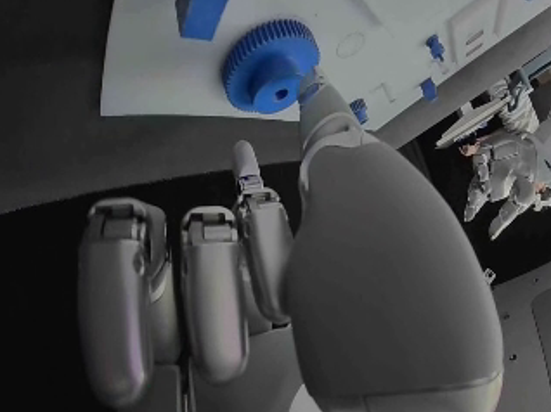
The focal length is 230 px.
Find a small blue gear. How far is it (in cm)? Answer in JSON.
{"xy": [262, 73], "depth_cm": 11.9}
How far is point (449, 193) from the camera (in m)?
2.65
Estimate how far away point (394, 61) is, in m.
0.21
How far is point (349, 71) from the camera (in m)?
0.19
